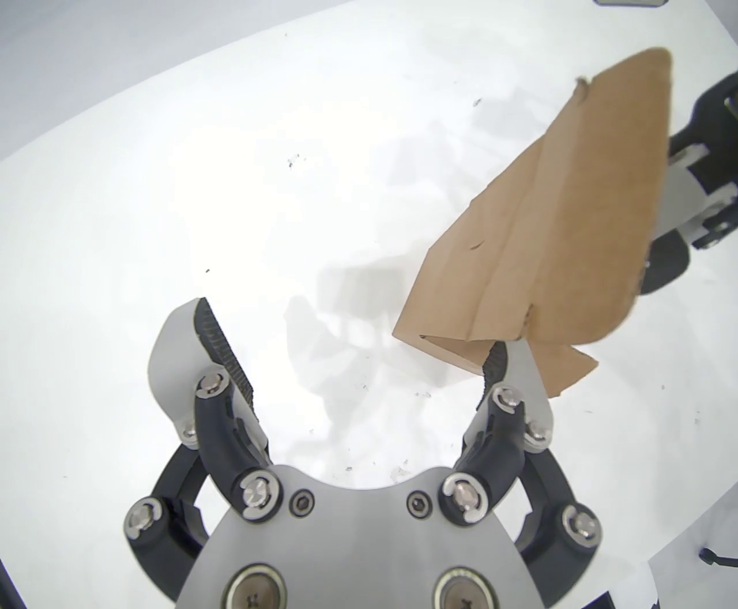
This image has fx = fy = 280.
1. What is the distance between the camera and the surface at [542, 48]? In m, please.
0.249
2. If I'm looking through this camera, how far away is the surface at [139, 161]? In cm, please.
22.2
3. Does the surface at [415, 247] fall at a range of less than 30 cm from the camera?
yep
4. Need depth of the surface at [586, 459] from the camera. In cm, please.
22.0
